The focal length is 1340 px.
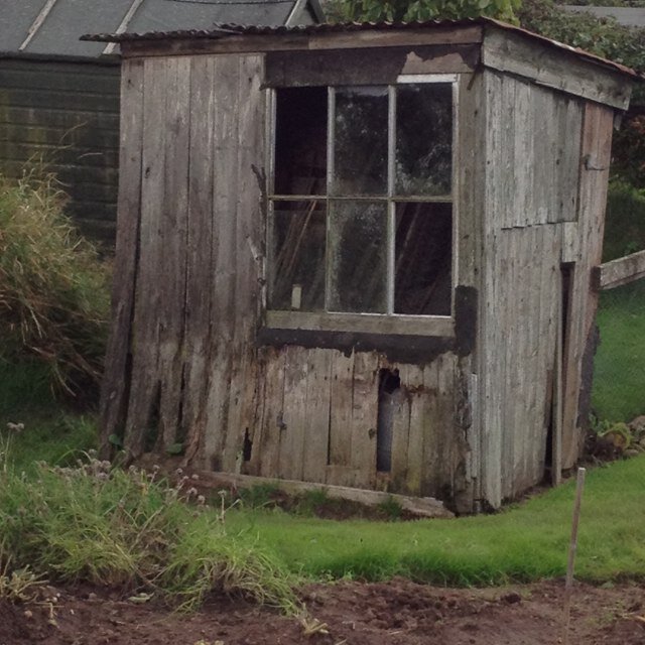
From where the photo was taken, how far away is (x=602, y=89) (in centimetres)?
1005

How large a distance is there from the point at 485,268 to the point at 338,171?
118 centimetres

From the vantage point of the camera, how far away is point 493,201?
8469 millimetres

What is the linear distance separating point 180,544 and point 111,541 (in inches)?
12.5

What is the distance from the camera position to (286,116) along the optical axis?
31.1 feet

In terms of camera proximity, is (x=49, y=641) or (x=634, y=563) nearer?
(x=49, y=641)

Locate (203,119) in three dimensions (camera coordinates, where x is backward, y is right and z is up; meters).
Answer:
(-9.09, -0.81, 1.38)

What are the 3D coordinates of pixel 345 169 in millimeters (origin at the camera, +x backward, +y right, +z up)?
(-8742, 148, 1000)

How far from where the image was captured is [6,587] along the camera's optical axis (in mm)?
5664

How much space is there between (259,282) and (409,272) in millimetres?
1010

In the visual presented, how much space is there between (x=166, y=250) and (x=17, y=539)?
358cm

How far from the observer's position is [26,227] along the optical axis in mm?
10258

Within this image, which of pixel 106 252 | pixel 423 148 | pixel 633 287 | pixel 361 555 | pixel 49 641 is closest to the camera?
pixel 49 641

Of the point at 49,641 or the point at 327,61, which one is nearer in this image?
the point at 49,641

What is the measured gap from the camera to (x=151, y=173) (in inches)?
367

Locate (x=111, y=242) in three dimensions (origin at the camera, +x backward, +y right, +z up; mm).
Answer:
(-12781, -2021, 767)

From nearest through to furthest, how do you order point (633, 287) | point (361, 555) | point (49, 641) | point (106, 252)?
point (49, 641)
point (361, 555)
point (106, 252)
point (633, 287)

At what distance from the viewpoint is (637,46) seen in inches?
662

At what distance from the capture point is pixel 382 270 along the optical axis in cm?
868

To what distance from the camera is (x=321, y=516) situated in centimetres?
861

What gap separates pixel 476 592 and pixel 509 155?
10.3ft

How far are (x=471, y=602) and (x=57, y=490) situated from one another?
2015mm

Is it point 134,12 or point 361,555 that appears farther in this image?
point 134,12
